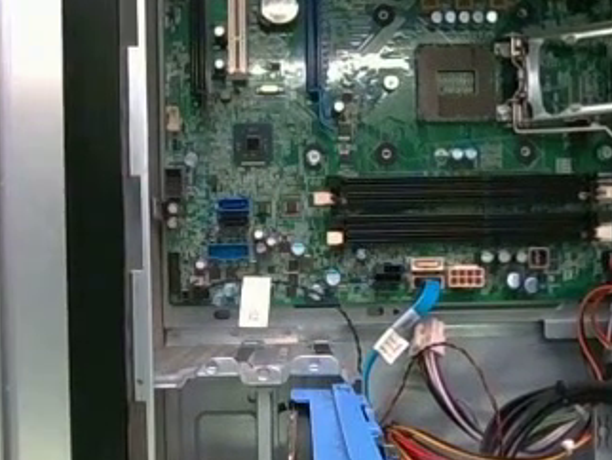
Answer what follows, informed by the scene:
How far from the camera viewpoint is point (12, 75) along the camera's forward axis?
16.85 inches

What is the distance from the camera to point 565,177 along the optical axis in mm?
400

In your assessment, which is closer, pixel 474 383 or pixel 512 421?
pixel 512 421

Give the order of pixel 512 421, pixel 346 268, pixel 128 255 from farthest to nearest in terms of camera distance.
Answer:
pixel 346 268, pixel 512 421, pixel 128 255

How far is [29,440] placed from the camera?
0.418m

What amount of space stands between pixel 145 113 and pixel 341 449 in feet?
0.471

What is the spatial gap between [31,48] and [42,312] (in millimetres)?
150

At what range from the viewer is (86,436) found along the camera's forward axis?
24.5cm

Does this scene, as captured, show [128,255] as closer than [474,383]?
Yes

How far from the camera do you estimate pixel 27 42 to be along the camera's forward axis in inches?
16.89

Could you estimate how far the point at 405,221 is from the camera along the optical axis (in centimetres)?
40.0

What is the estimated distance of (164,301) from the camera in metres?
0.403

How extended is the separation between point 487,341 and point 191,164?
18.8 cm

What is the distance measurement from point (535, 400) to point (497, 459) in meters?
0.042

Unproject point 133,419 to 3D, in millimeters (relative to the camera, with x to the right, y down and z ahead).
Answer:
(-58, 64, 251)

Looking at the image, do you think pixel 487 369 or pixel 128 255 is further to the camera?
pixel 487 369

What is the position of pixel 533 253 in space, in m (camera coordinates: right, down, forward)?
(0.121, 0.013, 0.400)

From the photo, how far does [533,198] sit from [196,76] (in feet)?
0.626

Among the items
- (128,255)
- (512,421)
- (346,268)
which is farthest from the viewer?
(346,268)

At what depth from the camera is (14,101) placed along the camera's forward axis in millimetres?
427

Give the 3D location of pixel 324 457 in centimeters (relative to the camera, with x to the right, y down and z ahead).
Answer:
(0.4, 4.9, 15.9)

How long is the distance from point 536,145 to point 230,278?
179 mm

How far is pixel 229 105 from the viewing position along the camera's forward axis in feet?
1.339
